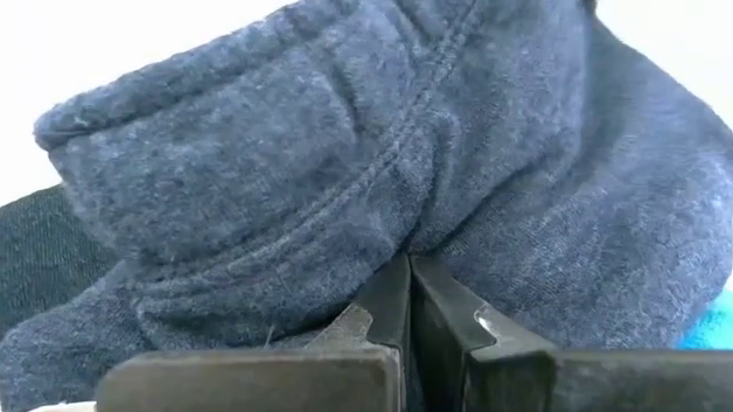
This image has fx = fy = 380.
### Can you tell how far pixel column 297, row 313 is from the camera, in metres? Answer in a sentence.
The distance from the camera to pixel column 297, row 313 is 0.102 m.

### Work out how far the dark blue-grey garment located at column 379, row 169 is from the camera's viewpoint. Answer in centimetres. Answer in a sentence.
Measured from the camera, the dark blue-grey garment located at column 379, row 169 is 10.4 cm away.

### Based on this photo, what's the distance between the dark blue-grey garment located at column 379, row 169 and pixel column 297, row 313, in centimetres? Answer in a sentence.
Pixel column 297, row 313 lies at a distance from the dark blue-grey garment located at column 379, row 169 of about 4.5 cm.

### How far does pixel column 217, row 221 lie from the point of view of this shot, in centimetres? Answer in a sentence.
The estimated depth of pixel column 217, row 221 from the camera is 10.1 cm.

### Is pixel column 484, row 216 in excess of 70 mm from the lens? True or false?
True.

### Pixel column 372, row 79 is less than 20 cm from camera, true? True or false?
True.

